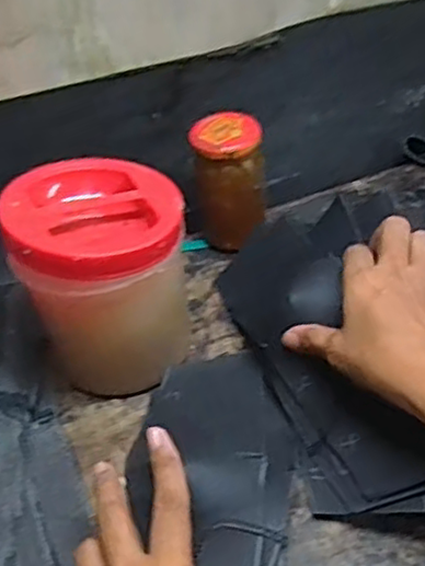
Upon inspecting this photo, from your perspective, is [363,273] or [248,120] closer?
[363,273]

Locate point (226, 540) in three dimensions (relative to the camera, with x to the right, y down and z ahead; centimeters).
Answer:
(0.7, 14.2, 38.1)

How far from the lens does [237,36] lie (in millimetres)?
648

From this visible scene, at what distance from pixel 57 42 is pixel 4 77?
5.2 centimetres

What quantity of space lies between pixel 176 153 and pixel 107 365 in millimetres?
243

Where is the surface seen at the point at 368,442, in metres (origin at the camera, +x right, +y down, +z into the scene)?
(0.101, 0.103, 0.447)

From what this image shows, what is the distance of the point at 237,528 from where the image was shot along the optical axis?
387 millimetres

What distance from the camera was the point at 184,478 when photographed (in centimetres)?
38.7

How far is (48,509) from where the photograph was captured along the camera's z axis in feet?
1.522

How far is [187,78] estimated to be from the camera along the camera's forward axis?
25.53 inches

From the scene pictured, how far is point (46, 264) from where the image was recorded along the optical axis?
45.1 centimetres

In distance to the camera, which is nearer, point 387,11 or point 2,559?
point 2,559

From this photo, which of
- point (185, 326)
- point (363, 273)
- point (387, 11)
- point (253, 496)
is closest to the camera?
point (253, 496)

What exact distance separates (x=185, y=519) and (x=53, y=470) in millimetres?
152

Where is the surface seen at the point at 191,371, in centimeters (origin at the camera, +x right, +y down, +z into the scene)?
(-1.6, 6.8, 53.8)

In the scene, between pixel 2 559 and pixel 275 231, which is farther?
pixel 275 231

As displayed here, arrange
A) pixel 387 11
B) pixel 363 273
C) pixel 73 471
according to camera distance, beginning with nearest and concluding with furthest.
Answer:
1. pixel 363 273
2. pixel 73 471
3. pixel 387 11

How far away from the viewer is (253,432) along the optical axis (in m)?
0.453

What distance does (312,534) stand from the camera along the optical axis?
43.5cm

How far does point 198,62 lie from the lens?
2.107 ft

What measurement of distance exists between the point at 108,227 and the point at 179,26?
22.4 centimetres

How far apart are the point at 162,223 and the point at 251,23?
0.259 m
